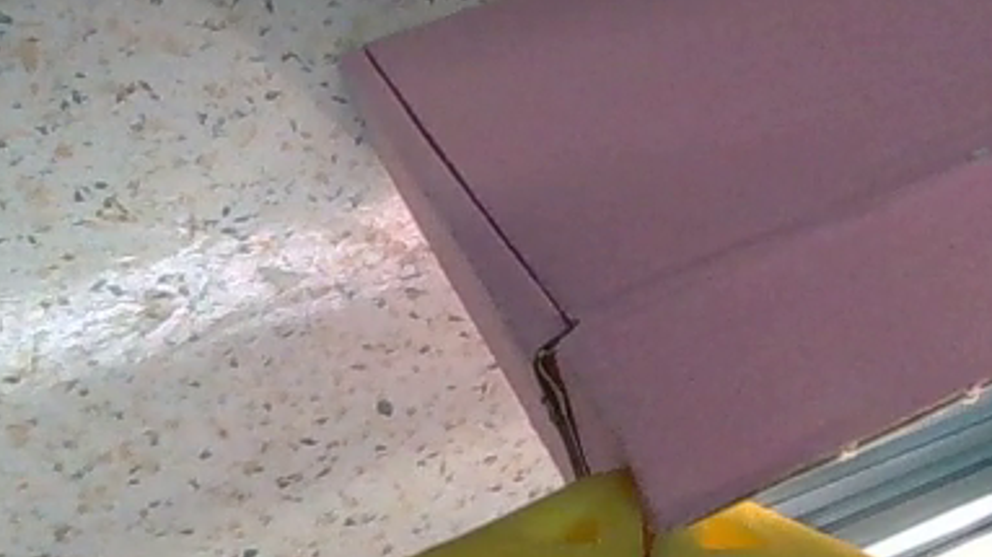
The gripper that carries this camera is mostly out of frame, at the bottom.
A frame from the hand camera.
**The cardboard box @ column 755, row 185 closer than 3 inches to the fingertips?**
Yep

